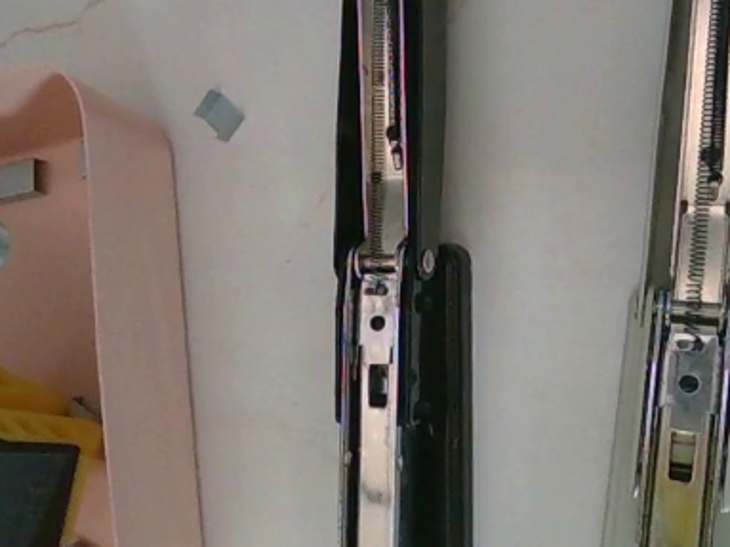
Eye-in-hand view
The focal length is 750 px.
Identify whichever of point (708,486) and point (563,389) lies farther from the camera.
Point (563,389)
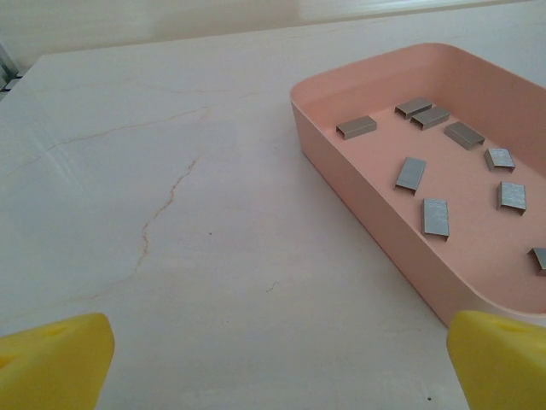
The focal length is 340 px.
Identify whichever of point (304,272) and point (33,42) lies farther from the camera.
Point (33,42)
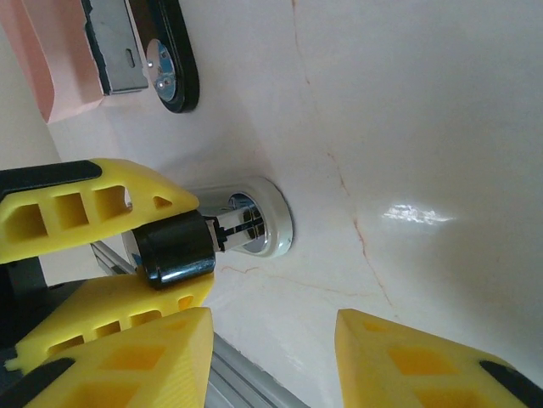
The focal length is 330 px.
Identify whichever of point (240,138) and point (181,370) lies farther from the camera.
Point (240,138)
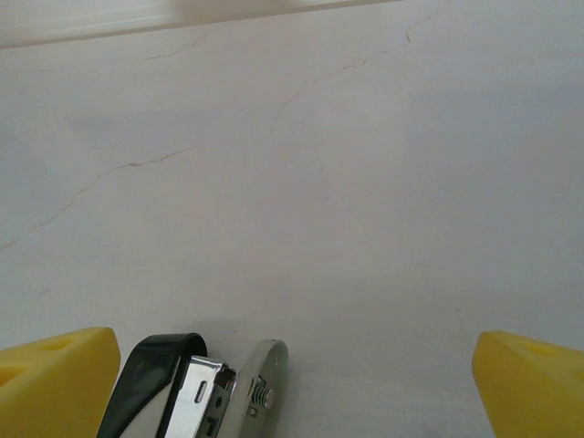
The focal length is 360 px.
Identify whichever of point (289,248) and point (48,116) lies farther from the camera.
Point (48,116)
